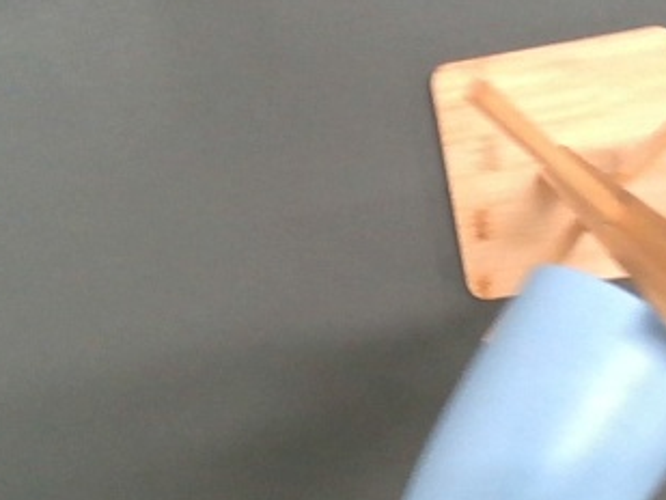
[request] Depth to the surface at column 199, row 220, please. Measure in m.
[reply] 0.593 m.
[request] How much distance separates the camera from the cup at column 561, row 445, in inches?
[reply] That's 9.7 in.
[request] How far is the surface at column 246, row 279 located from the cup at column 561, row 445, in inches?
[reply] Roughly 14.8 in.
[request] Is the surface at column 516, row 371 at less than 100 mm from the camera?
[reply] No.
